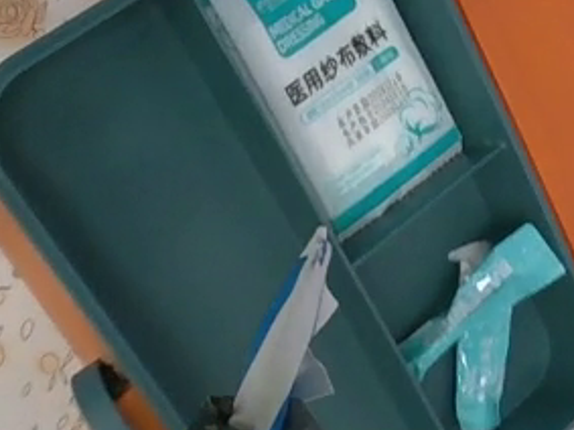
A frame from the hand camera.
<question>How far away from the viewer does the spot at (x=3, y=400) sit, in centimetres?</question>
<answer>~35.6 centimetres</answer>
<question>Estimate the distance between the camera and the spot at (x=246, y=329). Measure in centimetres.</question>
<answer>~28.9 centimetres</answer>
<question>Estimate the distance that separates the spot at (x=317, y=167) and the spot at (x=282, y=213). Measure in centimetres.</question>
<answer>~1.9 centimetres</answer>
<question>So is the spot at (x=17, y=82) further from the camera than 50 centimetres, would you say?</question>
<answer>no</answer>
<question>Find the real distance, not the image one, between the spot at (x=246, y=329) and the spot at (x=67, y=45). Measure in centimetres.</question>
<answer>~10.5 centimetres</answer>
